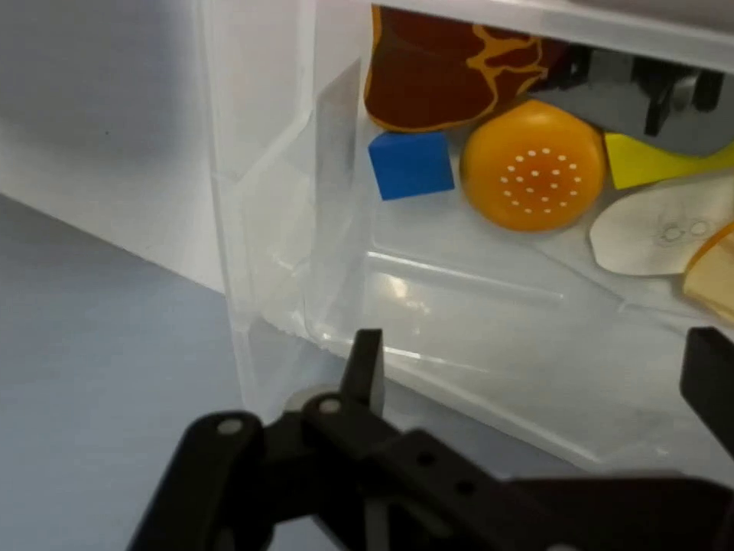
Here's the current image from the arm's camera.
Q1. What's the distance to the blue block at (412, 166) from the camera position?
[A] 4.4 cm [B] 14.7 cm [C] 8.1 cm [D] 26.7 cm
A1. D

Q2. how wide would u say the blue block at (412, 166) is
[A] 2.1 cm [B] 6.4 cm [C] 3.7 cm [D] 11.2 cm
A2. C

